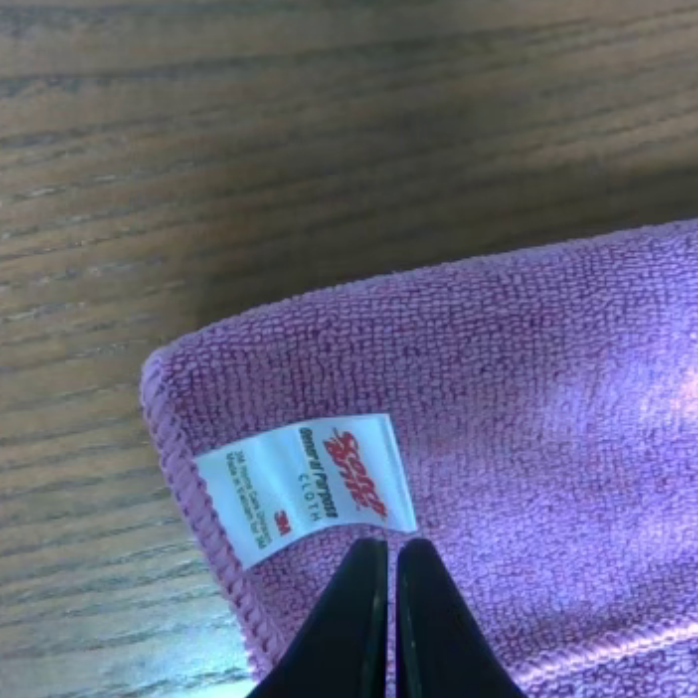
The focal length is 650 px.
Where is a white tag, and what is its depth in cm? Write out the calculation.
Location: (311, 478)
Opposite edges: (216, 508), (400, 466)
Apparent size = √((400 - 216)² + (508 - 466)²) = 189 px
Real size ≈ 3.3 cm
Depth = focal length × real size / apparent size = 650 × 3.3 / 189 = 11.3 cm
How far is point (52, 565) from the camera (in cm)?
13.4
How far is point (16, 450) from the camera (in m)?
0.134
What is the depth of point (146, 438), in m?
0.136
